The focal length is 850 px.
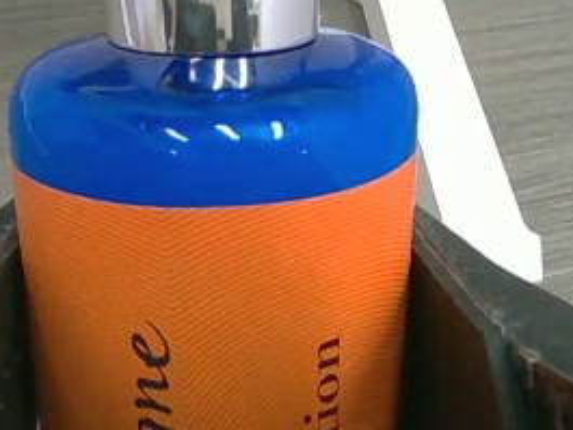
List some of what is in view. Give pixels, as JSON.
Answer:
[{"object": "orange band", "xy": [210, 361]}]

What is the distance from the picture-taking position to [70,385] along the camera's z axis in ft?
0.355

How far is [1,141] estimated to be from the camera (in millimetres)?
299

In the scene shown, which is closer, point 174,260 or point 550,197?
point 174,260

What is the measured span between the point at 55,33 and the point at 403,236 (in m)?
0.262

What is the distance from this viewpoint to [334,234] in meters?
0.098

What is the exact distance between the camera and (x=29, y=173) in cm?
10.1

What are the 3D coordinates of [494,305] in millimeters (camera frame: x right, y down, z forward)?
(23, 10, 97)

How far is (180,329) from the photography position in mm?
98

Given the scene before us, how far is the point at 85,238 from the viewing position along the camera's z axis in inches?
3.84

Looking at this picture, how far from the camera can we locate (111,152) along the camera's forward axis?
0.093 metres

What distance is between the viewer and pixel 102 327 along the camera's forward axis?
0.331 ft

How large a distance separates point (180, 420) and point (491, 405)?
0.037 m

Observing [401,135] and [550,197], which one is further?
[550,197]

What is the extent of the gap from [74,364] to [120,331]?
1.0 centimetres

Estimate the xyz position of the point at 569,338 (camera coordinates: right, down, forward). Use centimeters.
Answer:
(2.8, 1.2, 8.8)

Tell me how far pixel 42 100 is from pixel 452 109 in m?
0.244
